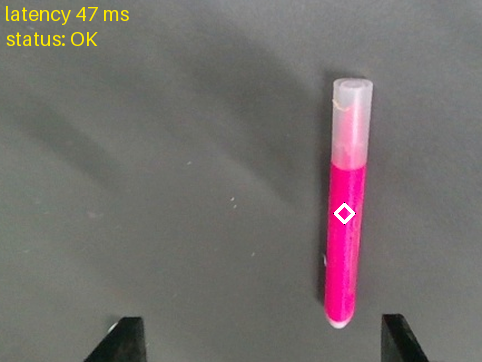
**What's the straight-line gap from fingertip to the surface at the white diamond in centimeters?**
roughly 6.9 cm

